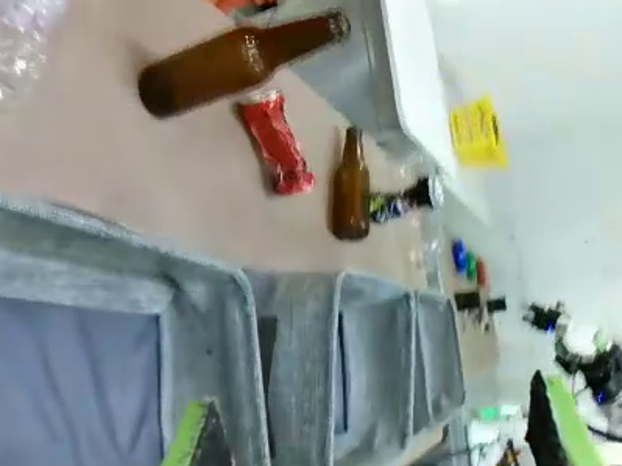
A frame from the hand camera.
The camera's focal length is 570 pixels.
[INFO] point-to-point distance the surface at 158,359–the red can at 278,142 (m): 0.297
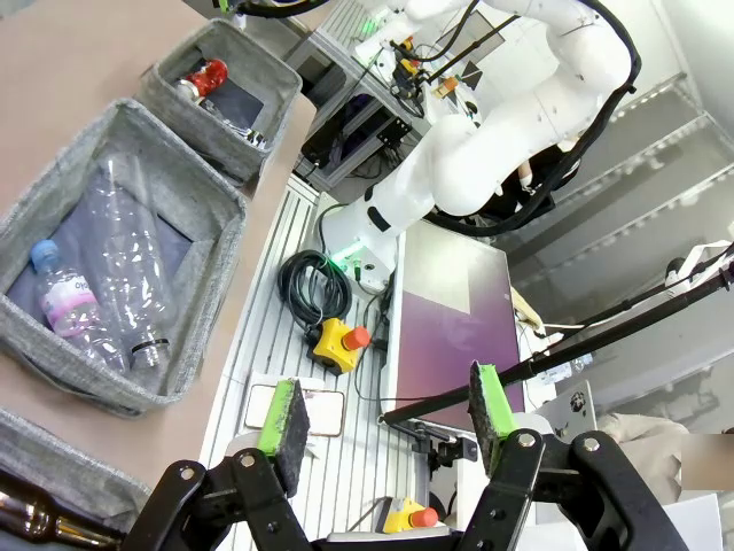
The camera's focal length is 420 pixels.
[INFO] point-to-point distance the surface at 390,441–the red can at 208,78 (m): 0.757
